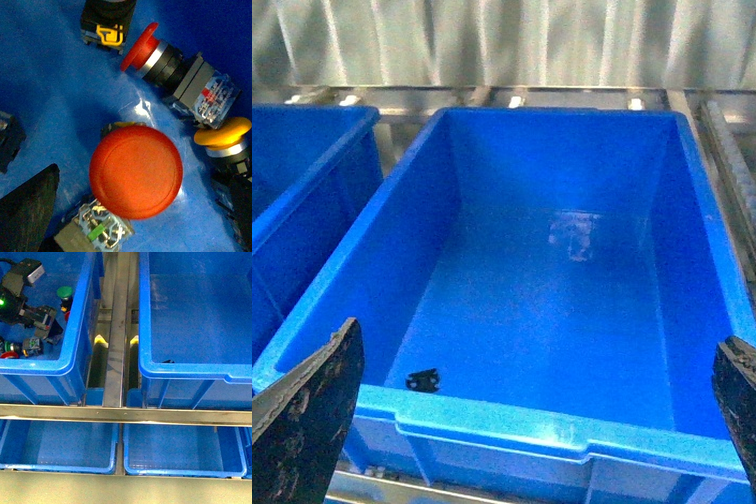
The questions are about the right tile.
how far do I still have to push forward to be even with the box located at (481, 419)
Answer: Approx. 0.100m.
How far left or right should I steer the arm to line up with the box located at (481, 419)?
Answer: For the box located at (481, 419): 0.021m to the left.
